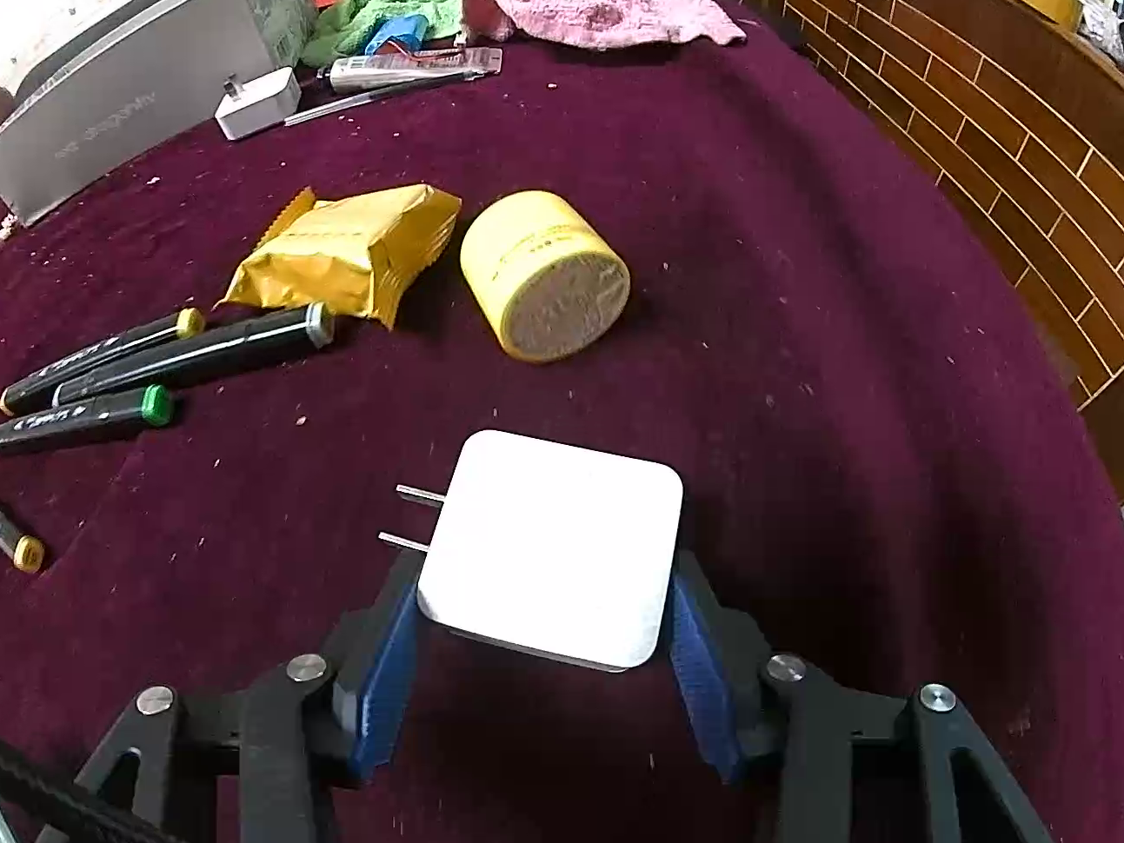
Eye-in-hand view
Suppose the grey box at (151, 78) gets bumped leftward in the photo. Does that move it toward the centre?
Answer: no
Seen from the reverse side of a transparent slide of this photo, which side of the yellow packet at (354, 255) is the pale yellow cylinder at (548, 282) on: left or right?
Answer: left
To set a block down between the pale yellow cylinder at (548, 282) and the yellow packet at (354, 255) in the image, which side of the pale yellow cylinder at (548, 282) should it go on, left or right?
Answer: left
